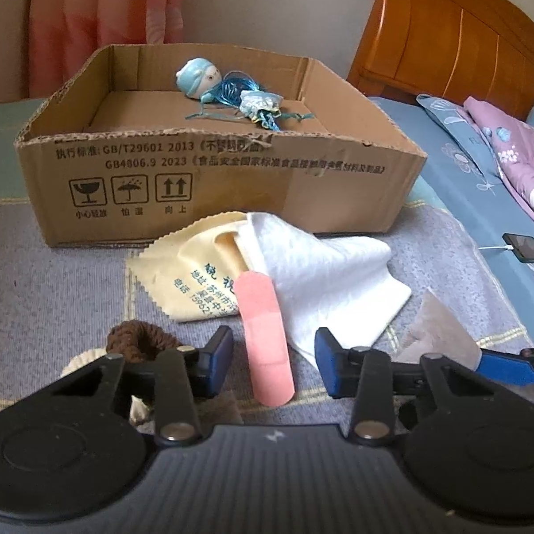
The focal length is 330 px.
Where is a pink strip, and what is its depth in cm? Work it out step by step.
Position in the image: (267, 350)
Endpoints: (246, 342), (284, 334)
Size in pixels = sqrt((284 - 246)**2 + (342 - 334)**2) = 39 px
Real size ~ 1.9 cm
Depth = focal length * real size / size in pixels = 330 * 1.9 / 39 = 16.1 cm
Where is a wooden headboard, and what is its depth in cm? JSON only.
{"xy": [439, 35], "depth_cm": 84.7}
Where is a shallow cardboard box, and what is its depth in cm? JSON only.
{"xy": [114, 163], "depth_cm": 14.6}
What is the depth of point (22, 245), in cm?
16.7
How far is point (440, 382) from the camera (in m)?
0.077
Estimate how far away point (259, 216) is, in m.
0.157
